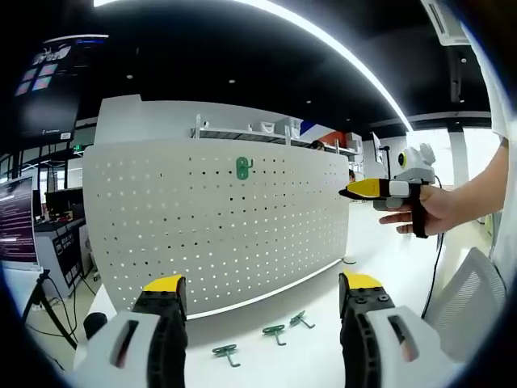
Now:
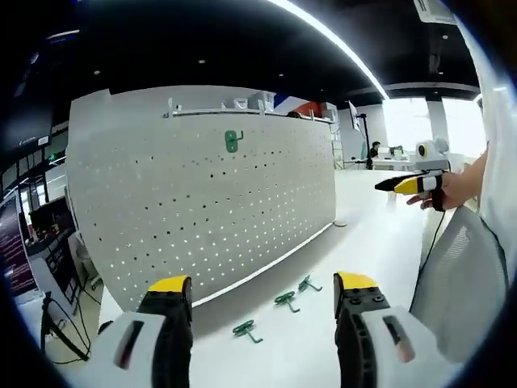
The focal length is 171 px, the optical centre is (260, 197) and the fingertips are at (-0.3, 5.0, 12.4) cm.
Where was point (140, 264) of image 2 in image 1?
[138, 270]
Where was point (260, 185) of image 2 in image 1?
[268, 214]
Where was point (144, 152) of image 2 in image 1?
[158, 168]
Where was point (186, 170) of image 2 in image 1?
[193, 191]
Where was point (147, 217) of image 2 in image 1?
[151, 230]
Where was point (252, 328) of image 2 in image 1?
[233, 352]
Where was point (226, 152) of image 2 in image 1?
[236, 179]
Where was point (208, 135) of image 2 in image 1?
[220, 160]
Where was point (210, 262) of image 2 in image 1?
[206, 282]
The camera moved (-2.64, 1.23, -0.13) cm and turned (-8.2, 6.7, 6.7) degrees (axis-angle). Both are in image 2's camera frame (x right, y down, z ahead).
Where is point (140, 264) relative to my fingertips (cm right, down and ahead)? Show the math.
Match in image 1: (138, 270)
Lens distortion: too large to triangulate
Depth ≈ 22.7 cm
Right of the camera ≈ -20.9 cm
Down from the camera ≈ 11.8 cm
From the fingertips = (right, down, depth) - fingertips = (-20.9, 11.8, 22.7) - (-0.3, 5.0, 12.4) = (-20.6, 6.8, 10.3) cm
Between the fingers? no
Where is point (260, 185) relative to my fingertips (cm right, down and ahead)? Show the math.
Match in image 1: (268, 214)
Lens distortion: small
Corrected for the turn = (268, 214) rotated by (8.2, -6.7, -6.7) degrees = (248, 190)
Parallax in x = 248 - 260 = -12 px
Pixels from centre = 248 - 260 = -12 px
Depth = (focal length × move right - pixels from centre × move ahead) / parallax = (171 × (-2.64) - (-12) × (-0.13)) / (-12) = (-451.44 - 1.56) / (-12) = -453 / (-12) = 37.8 cm
Right of the camera = (x - centre x) × depth / focal length = (260 - 260) × 37.8 / 171 = 0.0 cm
Down from the camera = (y - centre y) × depth / focal length = (185 - 197) × 37.8 / 171 = -2.7 cm
From the fingertips = (right, down, depth) - fingertips = (0.0, -2.7, 37.8) - (-0.3, 5.0, 12.4) = (0.3, -7.7, 25.4) cm
Between the fingers? no
